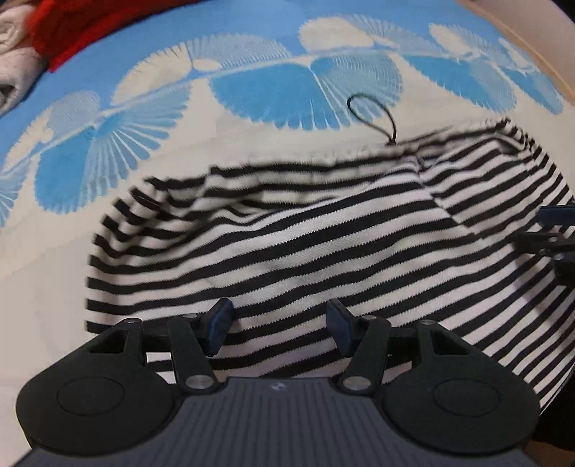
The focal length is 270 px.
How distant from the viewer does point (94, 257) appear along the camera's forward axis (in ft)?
0.523

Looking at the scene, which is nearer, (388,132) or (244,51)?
(388,132)

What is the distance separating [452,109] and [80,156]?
1.638 ft

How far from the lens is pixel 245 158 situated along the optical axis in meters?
0.241

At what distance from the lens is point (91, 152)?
0.873 ft

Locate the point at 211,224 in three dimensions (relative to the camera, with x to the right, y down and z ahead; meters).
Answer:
(-0.050, -0.011, 0.181)

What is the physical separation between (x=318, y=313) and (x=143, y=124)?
11.72 inches

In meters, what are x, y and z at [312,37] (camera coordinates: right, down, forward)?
(0.048, -0.334, 0.344)

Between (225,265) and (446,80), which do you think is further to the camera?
(446,80)

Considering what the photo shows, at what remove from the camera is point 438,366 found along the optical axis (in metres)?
0.060

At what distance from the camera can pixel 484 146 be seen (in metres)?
0.193

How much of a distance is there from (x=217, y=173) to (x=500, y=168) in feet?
0.819

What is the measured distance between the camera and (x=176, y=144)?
258 millimetres

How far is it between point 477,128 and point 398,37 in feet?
0.988

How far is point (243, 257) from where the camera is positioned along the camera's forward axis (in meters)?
0.169

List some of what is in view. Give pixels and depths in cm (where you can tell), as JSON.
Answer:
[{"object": "black-and-white striped garment", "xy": [306, 234], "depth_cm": 16.8}, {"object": "red folded cloth", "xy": [71, 28]}, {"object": "bedspread", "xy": [251, 82], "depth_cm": 29.6}]

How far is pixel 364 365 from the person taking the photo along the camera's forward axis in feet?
0.221

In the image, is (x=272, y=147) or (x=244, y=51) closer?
(x=272, y=147)
